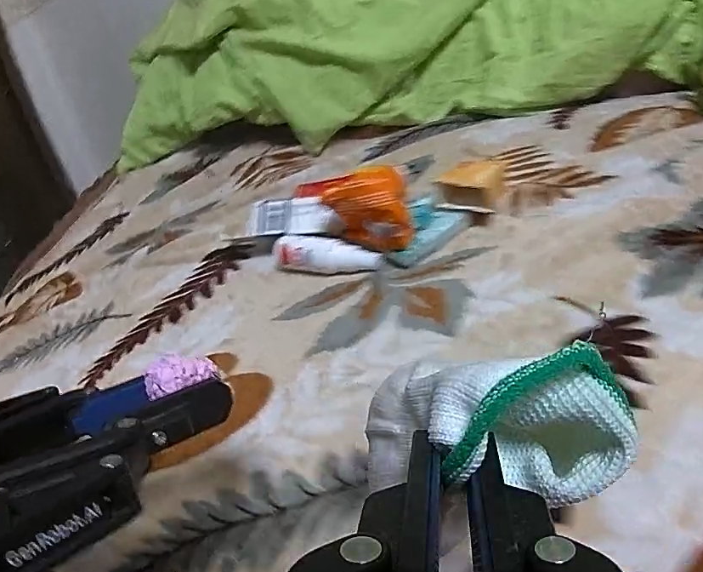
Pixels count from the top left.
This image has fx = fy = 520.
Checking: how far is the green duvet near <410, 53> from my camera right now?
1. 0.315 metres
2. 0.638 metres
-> 2
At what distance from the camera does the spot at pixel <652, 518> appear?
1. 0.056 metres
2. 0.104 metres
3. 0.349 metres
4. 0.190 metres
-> 4
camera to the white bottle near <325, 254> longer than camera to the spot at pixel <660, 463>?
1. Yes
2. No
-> 1
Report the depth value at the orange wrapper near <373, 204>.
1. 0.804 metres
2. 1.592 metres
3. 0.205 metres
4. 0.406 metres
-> 4
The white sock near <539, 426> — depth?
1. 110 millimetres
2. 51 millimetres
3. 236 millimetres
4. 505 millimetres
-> 1
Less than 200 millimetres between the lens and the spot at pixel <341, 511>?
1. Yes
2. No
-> 2
